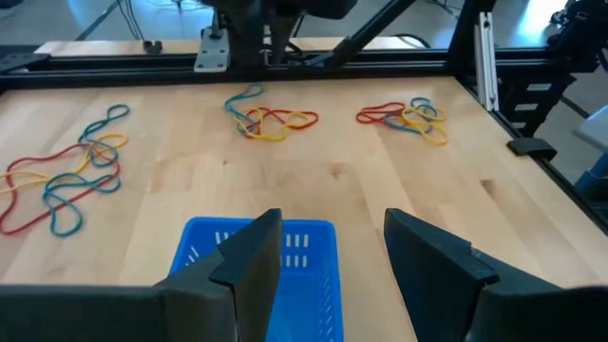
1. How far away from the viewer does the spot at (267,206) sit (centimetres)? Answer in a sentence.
From the viewpoint of this photo, the spot at (267,206) is 31.9 centimetres away.
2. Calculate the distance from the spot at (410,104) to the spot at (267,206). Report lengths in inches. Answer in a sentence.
The 3D distance between the spot at (410,104) and the spot at (267,206) comes to 11.1 inches.
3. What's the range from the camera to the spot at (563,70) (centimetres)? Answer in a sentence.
Measured from the camera, the spot at (563,70) is 55.3 centimetres away.
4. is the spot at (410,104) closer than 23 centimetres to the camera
nope
